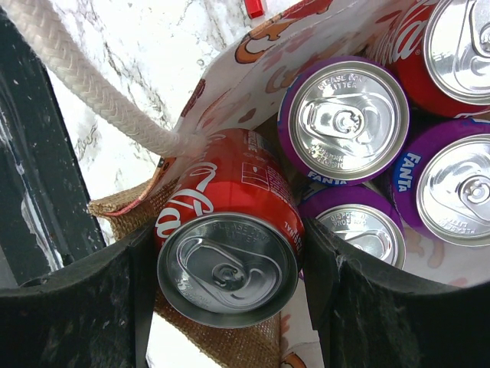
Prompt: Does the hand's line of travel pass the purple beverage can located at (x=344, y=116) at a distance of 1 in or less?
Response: no

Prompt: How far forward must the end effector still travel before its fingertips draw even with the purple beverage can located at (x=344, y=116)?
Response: 0.031 m

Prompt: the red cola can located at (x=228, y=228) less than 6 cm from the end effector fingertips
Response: yes

